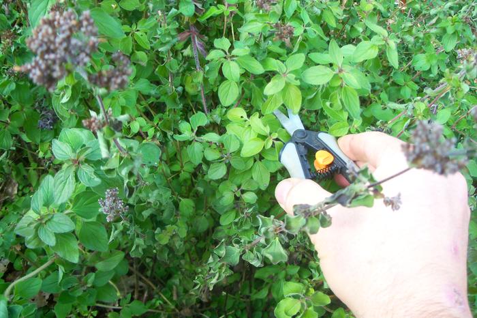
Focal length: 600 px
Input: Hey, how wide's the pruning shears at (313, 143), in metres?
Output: 0.042 m
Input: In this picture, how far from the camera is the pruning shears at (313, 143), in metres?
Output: 0.451 m
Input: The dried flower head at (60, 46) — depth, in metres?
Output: 0.289 m
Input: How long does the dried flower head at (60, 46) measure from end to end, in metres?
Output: 0.043 m
